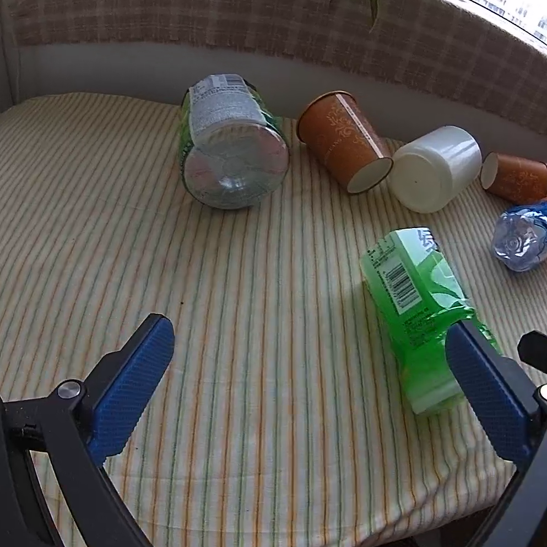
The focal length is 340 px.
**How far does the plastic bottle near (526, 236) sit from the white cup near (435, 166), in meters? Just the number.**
0.114

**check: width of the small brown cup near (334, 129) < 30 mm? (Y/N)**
N.

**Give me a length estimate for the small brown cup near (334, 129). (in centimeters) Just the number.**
9.7

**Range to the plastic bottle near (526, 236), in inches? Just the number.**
10.8

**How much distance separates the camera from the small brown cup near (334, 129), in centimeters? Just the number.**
29.5

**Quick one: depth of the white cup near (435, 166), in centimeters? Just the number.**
28.3

